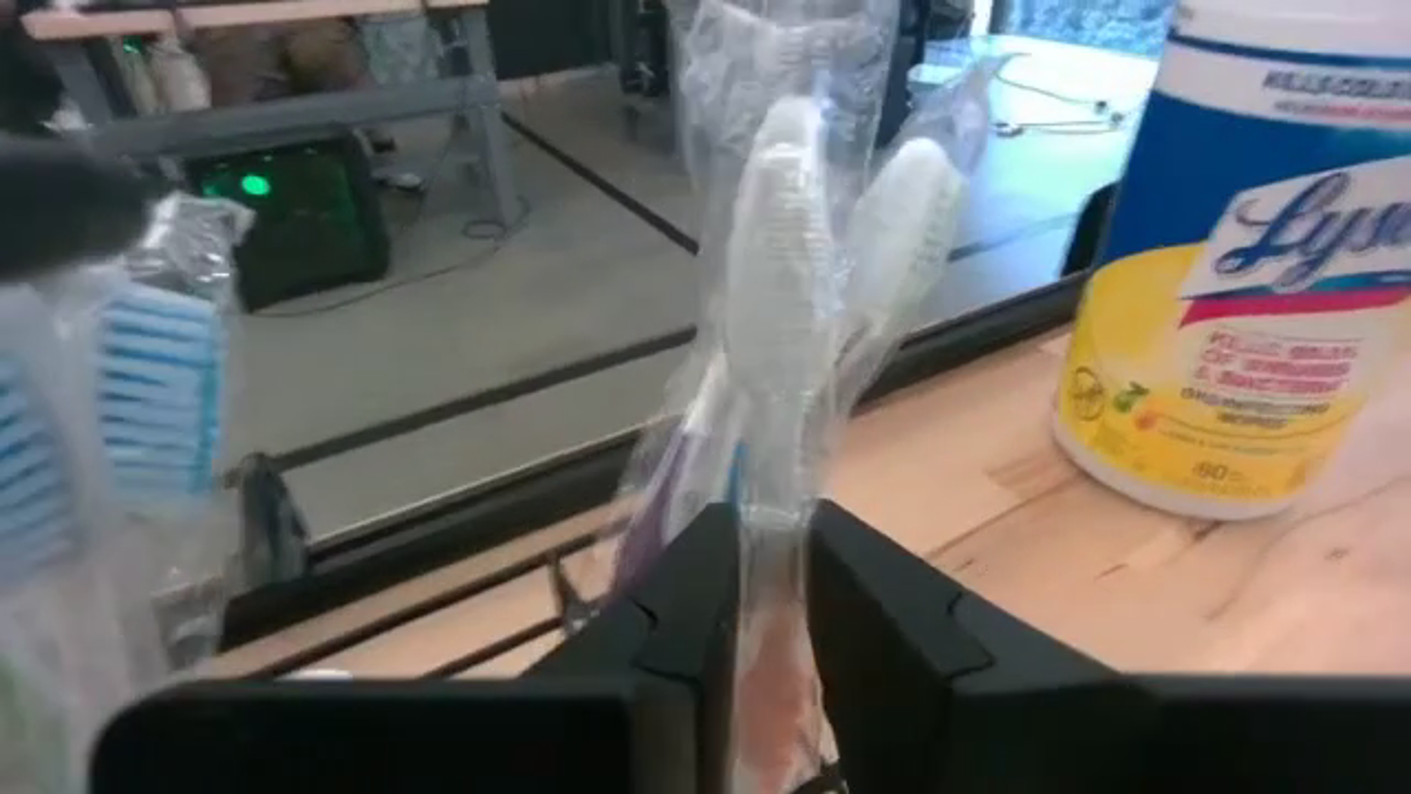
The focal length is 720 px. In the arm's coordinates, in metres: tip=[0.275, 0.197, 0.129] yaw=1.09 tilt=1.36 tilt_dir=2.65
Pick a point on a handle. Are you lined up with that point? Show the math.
Handle: at (768, 563)
Spot straight below the gripper: (775, 528)
Error right in the image ≈ -0.003 m
Error up in the image ≈ -0.012 m
Image right, in the arm's axes = (cos(yaw), sin(yaw)) = (cos(1.09), sin(1.09)) = (0.462, 0.887)
Image up, in the arm's axes = (-sin(yaw), cos(yaw)) = (-0.887, 0.462)
Move = error right × image right + error up × image up = -0.003 × (0.462, 0.887) + (-0.012) × (-0.887, 0.462) = (0.009, -0.008) m
Goal = tip + move = (0.275, 0.197) + (0.009, -0.008) = (0.284, 0.189) m
Distance to move = √(0.009² + (-0.008)²) = 0.012 m
Lined up (within 0.02 m)? 0.012 < 0.02, so yes
